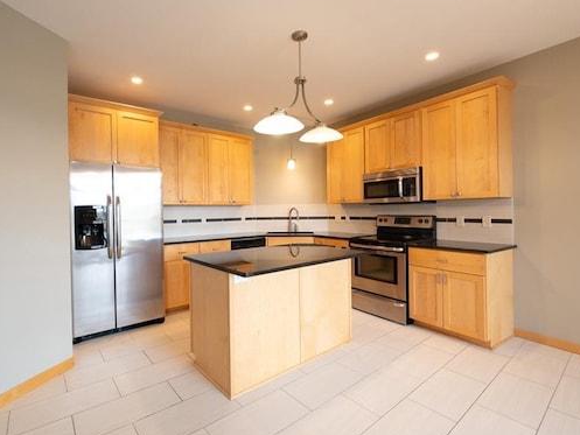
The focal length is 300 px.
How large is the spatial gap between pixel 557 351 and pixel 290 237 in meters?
2.98

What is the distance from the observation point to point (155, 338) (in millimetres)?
2873

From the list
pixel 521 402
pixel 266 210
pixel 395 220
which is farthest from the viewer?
pixel 266 210

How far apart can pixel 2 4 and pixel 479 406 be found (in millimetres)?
4122

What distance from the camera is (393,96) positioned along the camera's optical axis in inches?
151

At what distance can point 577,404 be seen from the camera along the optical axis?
84.4 inches

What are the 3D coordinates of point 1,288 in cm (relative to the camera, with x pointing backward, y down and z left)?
(-180, 48, 195)

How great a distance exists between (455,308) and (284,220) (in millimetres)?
2882

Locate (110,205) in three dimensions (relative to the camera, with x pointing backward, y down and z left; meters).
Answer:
(-2.81, -0.12, 1.84)

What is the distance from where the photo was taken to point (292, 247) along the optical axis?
2879 millimetres

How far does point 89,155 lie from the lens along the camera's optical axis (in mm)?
2789

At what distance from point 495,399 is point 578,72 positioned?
273 centimetres

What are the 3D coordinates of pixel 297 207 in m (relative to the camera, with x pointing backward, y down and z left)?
(-5.25, -0.19, -0.09)

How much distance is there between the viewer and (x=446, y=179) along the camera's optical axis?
3.36 metres

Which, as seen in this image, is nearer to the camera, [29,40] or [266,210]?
[29,40]

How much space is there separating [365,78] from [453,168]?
133 cm

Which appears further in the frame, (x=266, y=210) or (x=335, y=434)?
(x=266, y=210)

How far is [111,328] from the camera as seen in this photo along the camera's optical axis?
2884 millimetres

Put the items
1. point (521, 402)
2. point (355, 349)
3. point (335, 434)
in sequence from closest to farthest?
1. point (335, 434)
2. point (521, 402)
3. point (355, 349)

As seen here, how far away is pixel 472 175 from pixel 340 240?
5.39ft

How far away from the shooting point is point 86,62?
2.56 meters

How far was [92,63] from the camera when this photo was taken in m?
2.58
